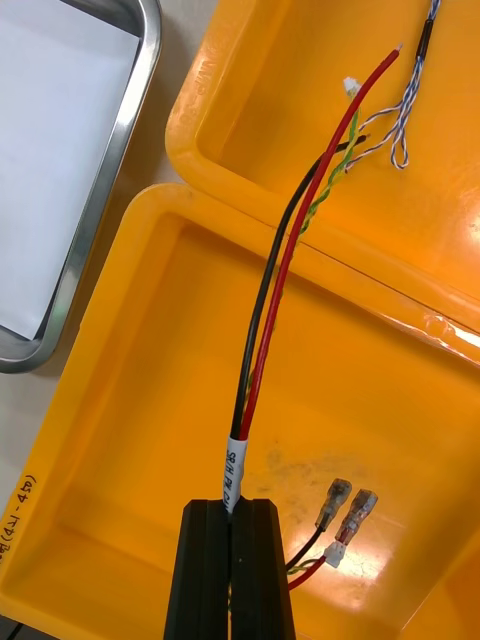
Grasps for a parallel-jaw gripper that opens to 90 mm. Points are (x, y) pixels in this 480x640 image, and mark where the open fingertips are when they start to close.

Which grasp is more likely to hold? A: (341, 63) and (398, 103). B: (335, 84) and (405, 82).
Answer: A

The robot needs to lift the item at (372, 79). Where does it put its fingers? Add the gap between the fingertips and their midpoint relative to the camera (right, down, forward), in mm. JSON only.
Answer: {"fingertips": [[343, 71], [385, 107]], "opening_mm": 26, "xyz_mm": [64, -110, 188]}

